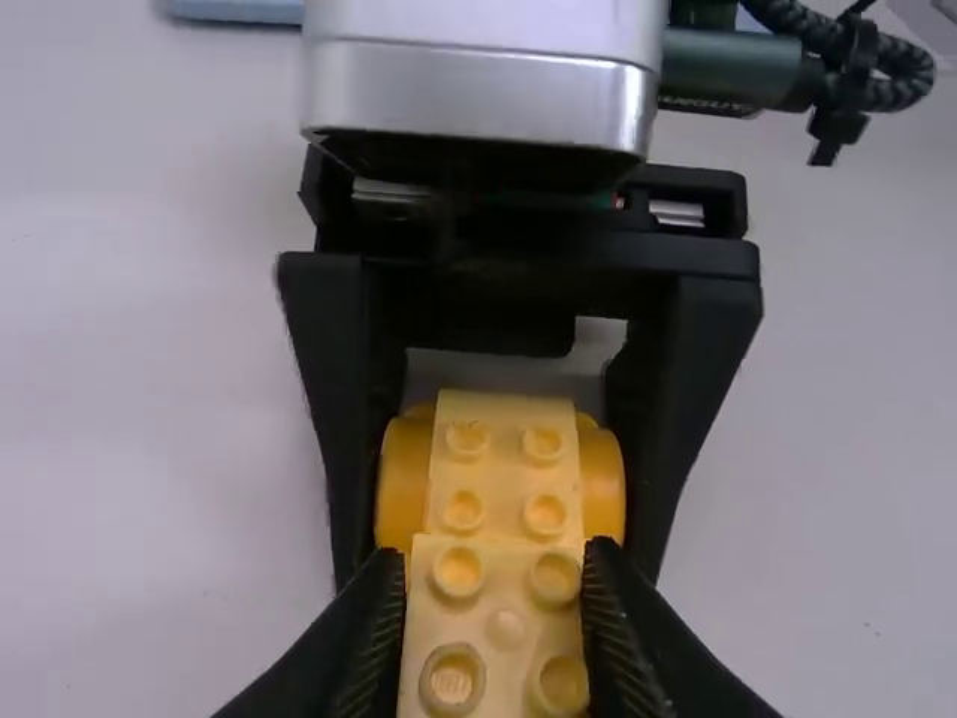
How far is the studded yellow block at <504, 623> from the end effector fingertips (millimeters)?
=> 10 millimeters.
